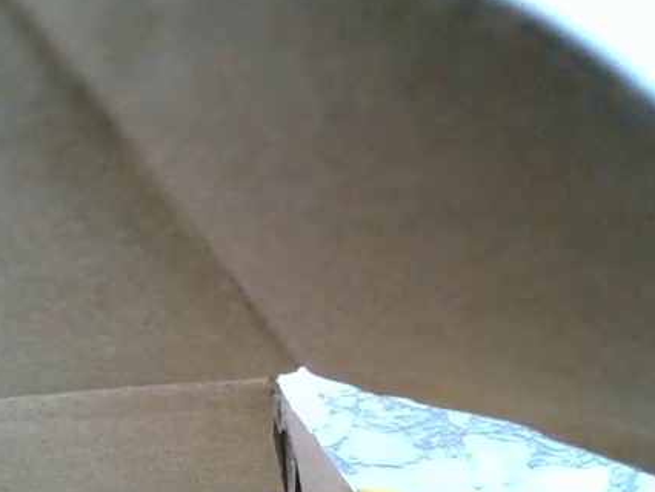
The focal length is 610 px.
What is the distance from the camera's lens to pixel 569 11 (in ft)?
1.11

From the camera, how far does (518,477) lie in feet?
0.85

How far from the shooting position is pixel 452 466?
0.889 feet

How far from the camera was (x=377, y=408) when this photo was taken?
12.16 inches

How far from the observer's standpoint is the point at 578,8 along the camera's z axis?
1.108 feet

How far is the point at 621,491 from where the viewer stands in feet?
0.79

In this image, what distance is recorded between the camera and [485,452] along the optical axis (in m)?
0.27

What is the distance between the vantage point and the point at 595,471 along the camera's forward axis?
0.823 feet
